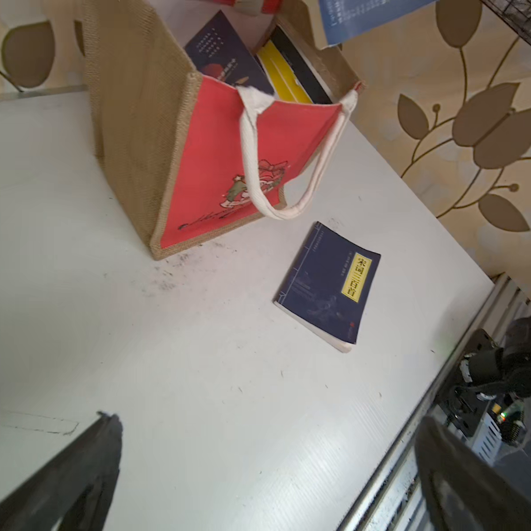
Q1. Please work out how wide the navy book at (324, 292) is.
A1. About 12.9 centimeters, judging by the image.

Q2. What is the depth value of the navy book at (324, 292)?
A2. Estimated at 46.4 centimeters.

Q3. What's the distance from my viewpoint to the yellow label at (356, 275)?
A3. Around 50.1 centimeters.

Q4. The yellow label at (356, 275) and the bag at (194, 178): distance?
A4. They're about 31.1 centimeters apart.

